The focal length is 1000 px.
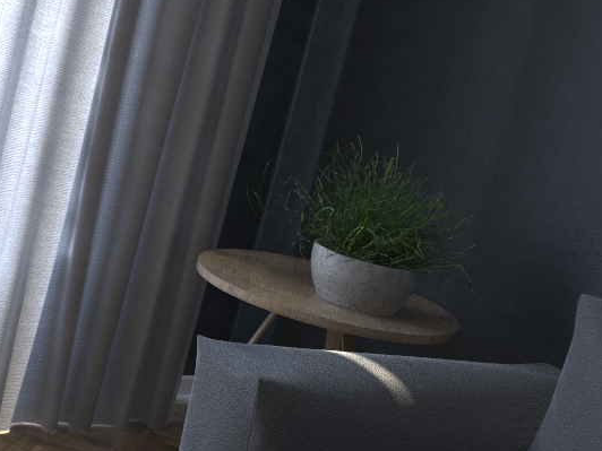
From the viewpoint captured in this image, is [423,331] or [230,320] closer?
[423,331]

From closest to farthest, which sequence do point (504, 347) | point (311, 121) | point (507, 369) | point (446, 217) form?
point (507, 369), point (504, 347), point (446, 217), point (311, 121)

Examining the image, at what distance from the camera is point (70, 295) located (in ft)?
8.39

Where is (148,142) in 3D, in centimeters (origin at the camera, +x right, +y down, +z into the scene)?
(-39, -21, 257)

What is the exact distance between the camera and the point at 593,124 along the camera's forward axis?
2176mm

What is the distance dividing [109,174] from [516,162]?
1.01 meters

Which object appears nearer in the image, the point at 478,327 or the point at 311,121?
the point at 478,327

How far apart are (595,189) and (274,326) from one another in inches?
46.0

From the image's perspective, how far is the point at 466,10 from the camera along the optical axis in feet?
8.26

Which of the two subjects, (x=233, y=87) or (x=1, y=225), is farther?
(x=233, y=87)

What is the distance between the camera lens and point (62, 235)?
255 centimetres

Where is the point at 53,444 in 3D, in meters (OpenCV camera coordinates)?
(-0.62, 0.55, 2.56)

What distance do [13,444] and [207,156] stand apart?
88 centimetres

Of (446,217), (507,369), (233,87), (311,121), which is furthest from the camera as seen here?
(311,121)

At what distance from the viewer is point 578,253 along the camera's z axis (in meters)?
2.17

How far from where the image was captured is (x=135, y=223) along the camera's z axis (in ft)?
8.54

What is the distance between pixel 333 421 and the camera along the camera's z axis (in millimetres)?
1594

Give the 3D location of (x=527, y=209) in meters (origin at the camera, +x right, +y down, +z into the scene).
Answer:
(0.52, -0.04, 2.30)

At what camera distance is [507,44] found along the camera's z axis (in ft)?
7.87

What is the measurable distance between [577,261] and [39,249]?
128cm

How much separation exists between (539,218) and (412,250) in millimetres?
349

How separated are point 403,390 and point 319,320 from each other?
0.28m

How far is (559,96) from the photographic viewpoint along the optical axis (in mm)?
2258
